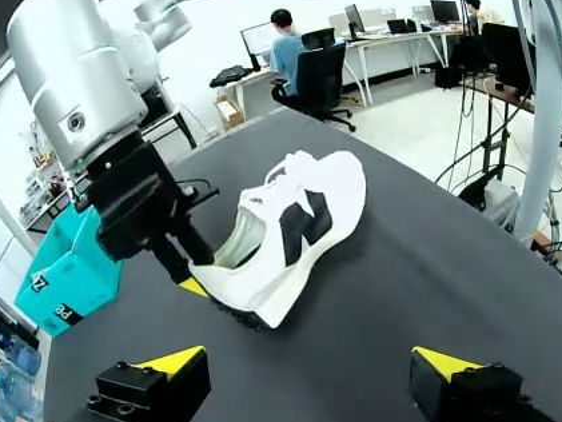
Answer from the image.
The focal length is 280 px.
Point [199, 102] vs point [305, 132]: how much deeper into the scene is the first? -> 2.17 meters
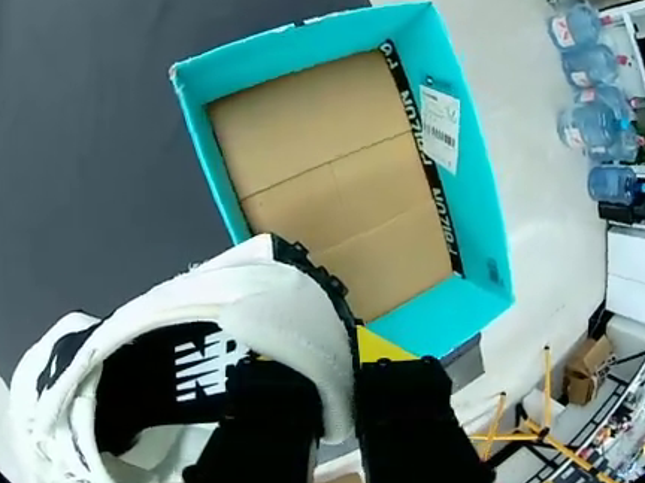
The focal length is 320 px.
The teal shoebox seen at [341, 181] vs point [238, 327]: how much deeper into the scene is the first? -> 0.35 meters
